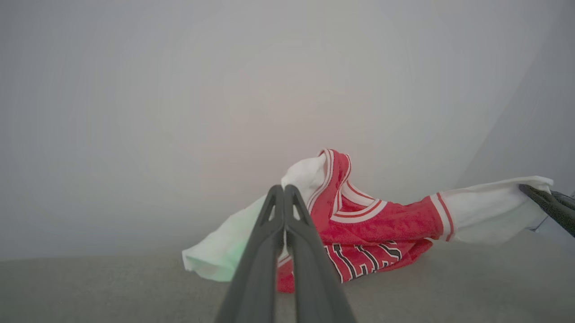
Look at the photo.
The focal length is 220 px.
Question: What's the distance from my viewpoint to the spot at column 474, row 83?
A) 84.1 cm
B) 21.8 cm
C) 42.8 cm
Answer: C) 42.8 cm

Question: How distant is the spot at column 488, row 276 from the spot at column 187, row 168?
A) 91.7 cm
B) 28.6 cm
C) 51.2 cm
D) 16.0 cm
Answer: C) 51.2 cm

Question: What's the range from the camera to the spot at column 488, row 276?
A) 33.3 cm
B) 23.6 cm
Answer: A) 33.3 cm

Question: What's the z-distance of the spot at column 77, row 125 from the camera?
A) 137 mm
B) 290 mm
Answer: B) 290 mm

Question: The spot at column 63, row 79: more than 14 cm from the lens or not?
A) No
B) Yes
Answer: B) Yes

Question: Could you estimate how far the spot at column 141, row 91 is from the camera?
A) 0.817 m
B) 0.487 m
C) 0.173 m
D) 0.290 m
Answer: D) 0.290 m

